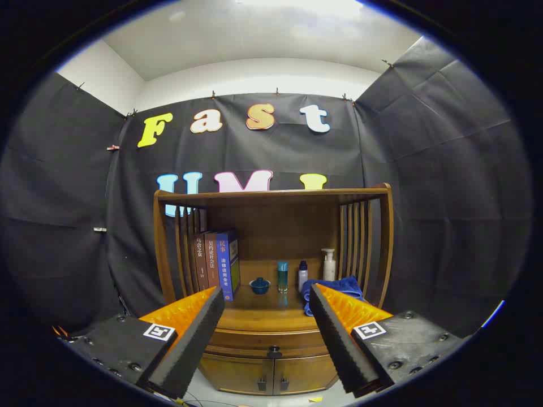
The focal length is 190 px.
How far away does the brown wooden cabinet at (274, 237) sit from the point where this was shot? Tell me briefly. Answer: 71.9 cm or so.
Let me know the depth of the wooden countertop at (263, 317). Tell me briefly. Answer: I'd say 42.9 cm.
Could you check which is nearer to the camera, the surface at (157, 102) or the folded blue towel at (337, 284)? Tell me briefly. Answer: The folded blue towel at (337, 284) is closer.
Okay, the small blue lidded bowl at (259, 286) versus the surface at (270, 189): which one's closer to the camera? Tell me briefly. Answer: That's the small blue lidded bowl at (259, 286).
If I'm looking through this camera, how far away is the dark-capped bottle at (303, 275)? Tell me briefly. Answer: Somewhere near 58.9 cm.
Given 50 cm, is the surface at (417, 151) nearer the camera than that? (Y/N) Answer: N.
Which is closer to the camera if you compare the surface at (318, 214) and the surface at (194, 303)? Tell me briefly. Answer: Closer: the surface at (194, 303)
